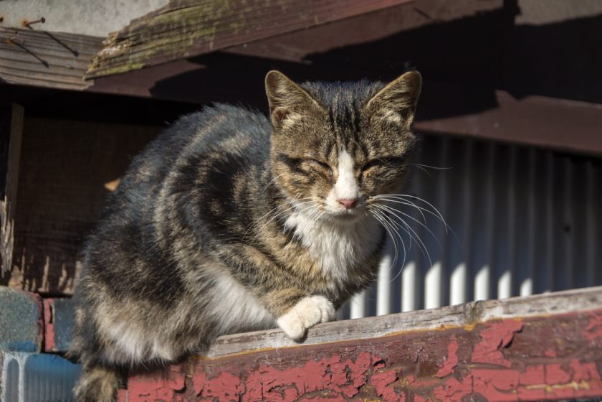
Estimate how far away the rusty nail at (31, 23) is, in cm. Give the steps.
Opposite edges: (20, 24), (45, 21)
Real span ≈ 10.8 cm
Span in the image = √((45 − 20)² + (24 − 21)²) = 25 px
Focal length ≈ 840 px
Distance = focal length × real span / span in the image = 840 × 10.8 / 25 = 362.9 cm
